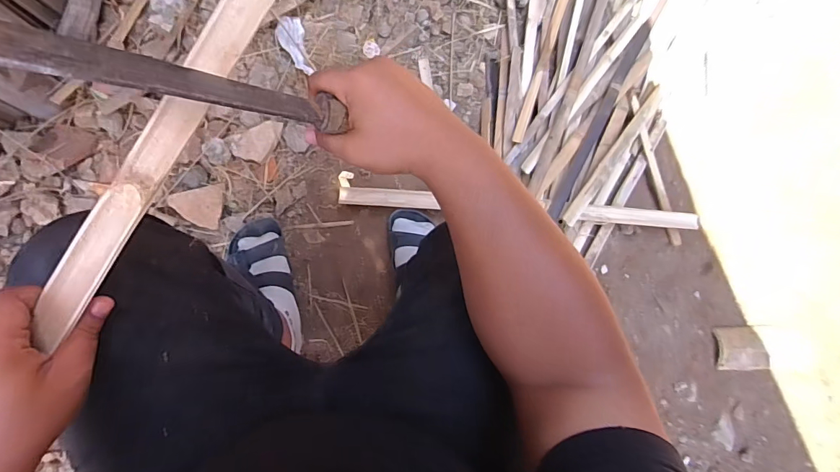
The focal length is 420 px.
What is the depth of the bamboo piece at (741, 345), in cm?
86.2
